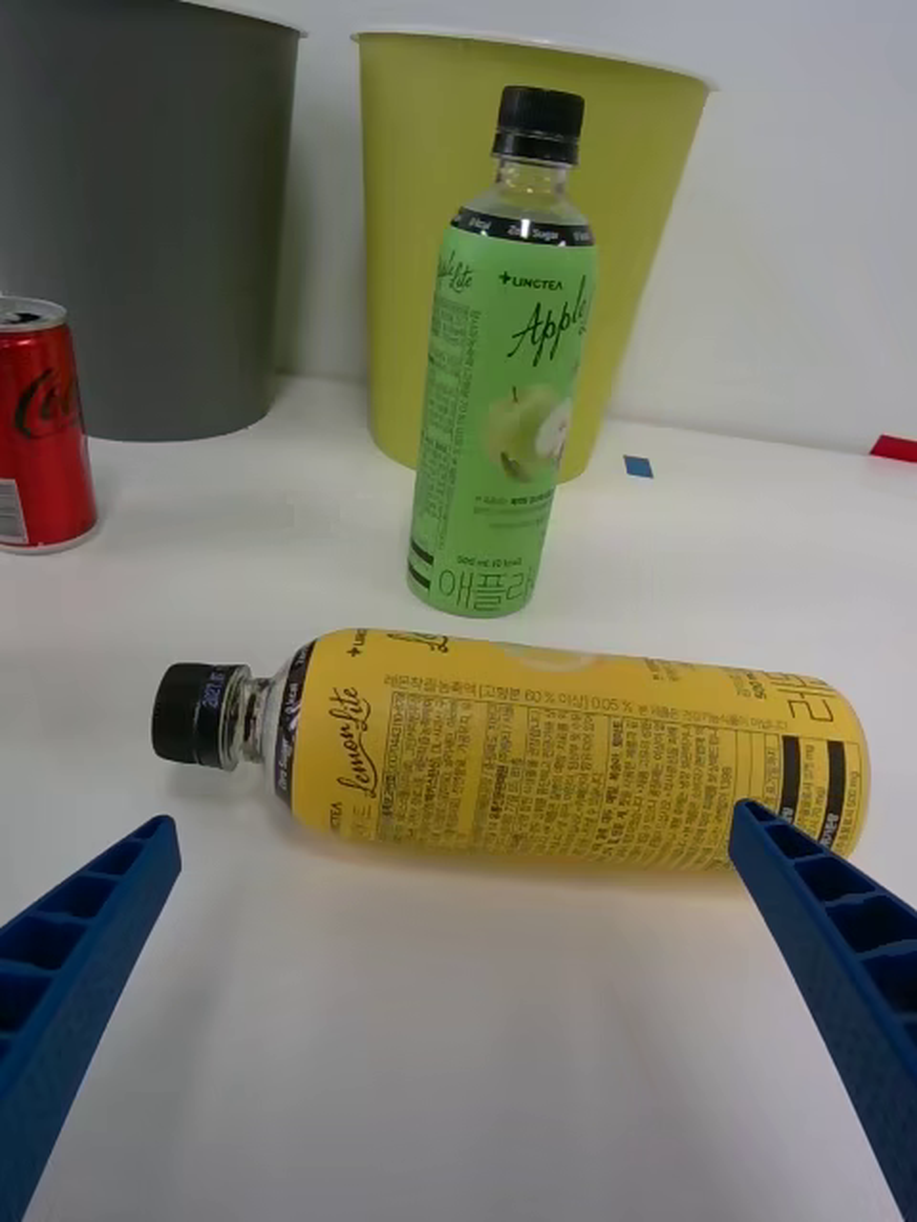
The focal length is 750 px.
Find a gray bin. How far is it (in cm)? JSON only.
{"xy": [151, 210], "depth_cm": 40.8}
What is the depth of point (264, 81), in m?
0.41
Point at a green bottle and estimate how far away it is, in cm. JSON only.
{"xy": [503, 401], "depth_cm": 29.2}
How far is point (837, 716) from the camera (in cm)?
21.6
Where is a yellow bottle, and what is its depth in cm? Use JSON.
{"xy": [556, 753], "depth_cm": 20.4}
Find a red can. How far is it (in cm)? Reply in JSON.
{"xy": [41, 449], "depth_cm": 32.8}
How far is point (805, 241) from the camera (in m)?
0.56
